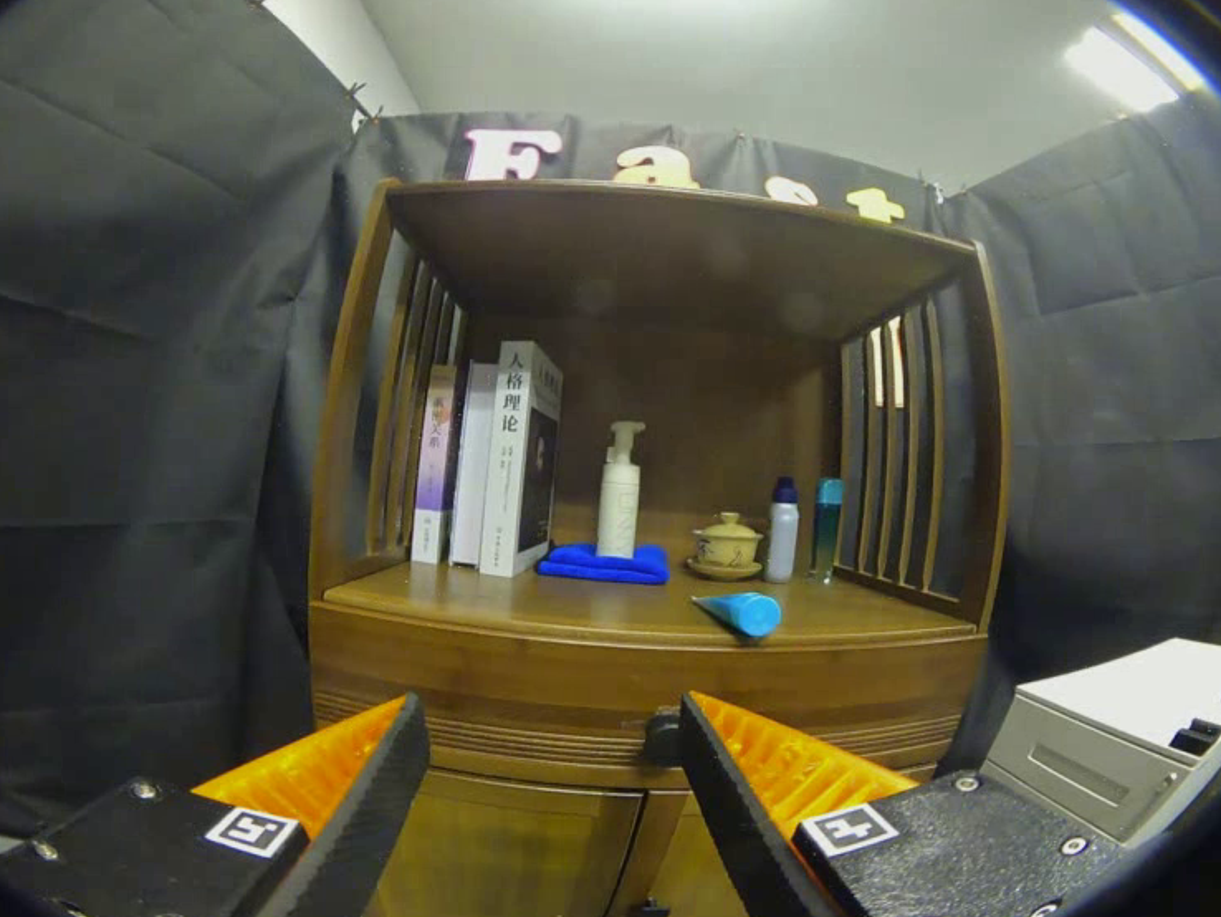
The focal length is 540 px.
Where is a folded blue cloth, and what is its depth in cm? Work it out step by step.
Location: (604, 565)
Edge pixels: (540, 562), (667, 565)
Size in pixels = √((667 − 540)² + (565 − 562)²) = 127 px
Real size ≈ 13.2 cm
Depth = focal length × real size / size in pixels = 540 × 13.2 / 127 = 56.1 cm
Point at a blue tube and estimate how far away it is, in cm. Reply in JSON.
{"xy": [743, 611], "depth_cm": 34.4}
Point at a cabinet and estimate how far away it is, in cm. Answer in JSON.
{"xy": [505, 866], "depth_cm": 33.9}
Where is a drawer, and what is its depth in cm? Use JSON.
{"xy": [621, 686], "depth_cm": 33.8}
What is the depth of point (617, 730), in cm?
33.7
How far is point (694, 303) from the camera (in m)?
0.616
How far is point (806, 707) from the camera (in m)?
0.324
